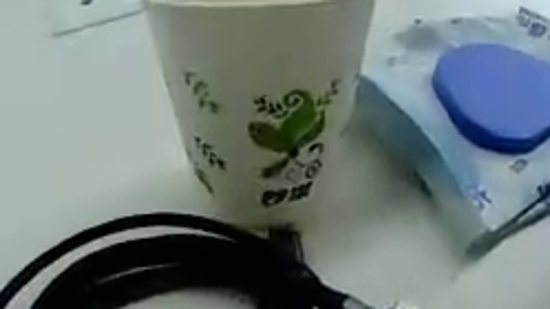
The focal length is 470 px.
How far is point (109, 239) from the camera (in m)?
0.164
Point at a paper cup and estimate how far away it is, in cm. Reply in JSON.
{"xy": [259, 36], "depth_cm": 10.9}
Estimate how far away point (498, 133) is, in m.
0.187
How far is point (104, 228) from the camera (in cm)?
14.9
